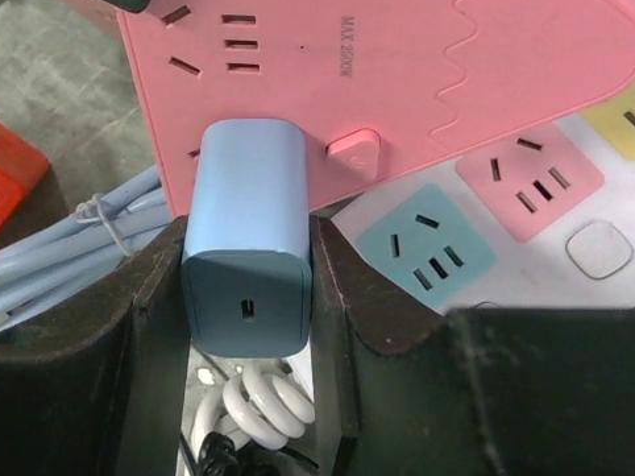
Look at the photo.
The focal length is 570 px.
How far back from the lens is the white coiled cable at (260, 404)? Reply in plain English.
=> The white coiled cable at (260, 404) sits about 19.6 centimetres away.
